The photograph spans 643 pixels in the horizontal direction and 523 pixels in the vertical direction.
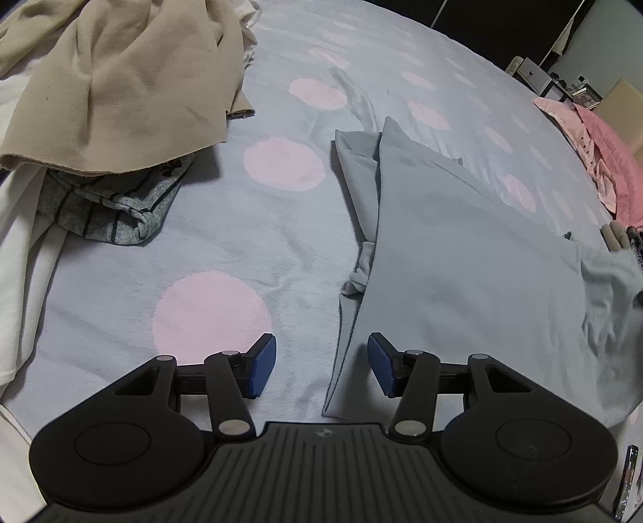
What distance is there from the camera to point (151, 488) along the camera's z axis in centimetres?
3.8

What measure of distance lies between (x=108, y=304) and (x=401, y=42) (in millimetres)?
815

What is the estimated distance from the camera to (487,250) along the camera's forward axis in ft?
0.829

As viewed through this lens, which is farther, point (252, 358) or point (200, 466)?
point (252, 358)

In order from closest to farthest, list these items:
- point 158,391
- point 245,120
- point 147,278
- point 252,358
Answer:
point 158,391 < point 252,358 < point 147,278 < point 245,120

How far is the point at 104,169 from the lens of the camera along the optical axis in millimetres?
133

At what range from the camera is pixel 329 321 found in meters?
0.191

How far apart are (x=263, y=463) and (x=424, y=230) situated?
0.692 ft

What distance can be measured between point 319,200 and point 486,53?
7.428 ft

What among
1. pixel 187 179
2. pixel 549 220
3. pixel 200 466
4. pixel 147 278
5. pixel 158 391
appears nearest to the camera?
pixel 200 466

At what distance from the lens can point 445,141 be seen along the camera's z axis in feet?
1.174

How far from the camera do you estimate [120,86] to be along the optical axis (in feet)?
0.430

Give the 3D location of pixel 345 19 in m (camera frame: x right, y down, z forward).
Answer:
(0.051, -0.647, 0.575)

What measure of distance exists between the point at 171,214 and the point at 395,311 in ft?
0.545

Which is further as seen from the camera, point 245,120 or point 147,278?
point 245,120

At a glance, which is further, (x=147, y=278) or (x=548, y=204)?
(x=548, y=204)

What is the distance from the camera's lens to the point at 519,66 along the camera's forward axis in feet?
4.337

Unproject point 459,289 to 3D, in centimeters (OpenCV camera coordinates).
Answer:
(10.1, 1.3, 21.5)

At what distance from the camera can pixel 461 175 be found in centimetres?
29.6

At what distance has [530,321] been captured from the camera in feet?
0.771

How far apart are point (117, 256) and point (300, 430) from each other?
17.3 centimetres

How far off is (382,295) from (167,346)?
135 mm

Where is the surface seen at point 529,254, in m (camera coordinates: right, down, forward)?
(0.228, -0.021, 0.283)
